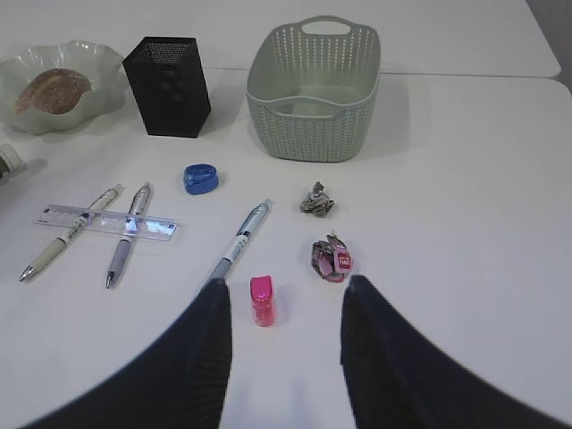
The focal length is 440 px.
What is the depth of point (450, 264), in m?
0.426
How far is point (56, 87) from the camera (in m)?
0.611
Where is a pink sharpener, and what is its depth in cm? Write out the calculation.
Location: (263, 298)
Edge pixels: (260, 276), (264, 326)
Span in the image = √((264 − 260)² + (326 − 276)²) = 50 px
True span ≈ 4.5 cm
Distance from the camera = focal length × true span ÷ span in the image = 440 × 4.5 ÷ 50 = 39.6 cm
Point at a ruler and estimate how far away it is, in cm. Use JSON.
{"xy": [107, 221], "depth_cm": 48.5}
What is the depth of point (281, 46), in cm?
63.1
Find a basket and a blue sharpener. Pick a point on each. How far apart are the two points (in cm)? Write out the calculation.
Basket: at (312, 126), depth ≈ 49.6 cm
Blue sharpener: at (202, 177), depth ≈ 51.0 cm
Offset in the image plane ≈ 13.9 cm
Depth offset = 51.0 − 49.6 = 1.4 cm
Straight-line distance = √(offset in the image plane² + depth offset²) = √(13.9² + 1.4²) = 14.0 cm
